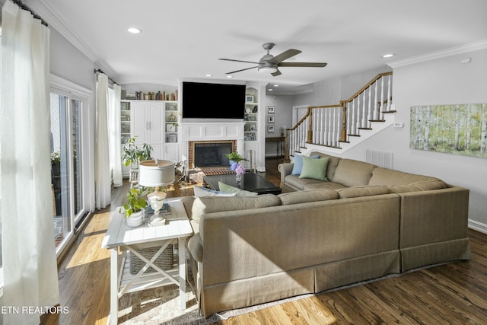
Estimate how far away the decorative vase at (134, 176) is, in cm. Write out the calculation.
Edges: (133, 167), (133, 183)
Actual size ~ 40.5 cm
Size in the image = 183 - 167 = 16 px
Focal length ~ 280 px
Depth = focal length * actual size / size in the image = 280 * 40.5 / 16 = 708.8 cm
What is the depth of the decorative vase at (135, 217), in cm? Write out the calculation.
Edges: (125, 218), (144, 218)
Actual size ~ 15.9 cm
Size in the image = 144 - 125 = 19 px
Depth = focal length * actual size / size in the image = 280 * 15.9 / 19 = 234.3 cm
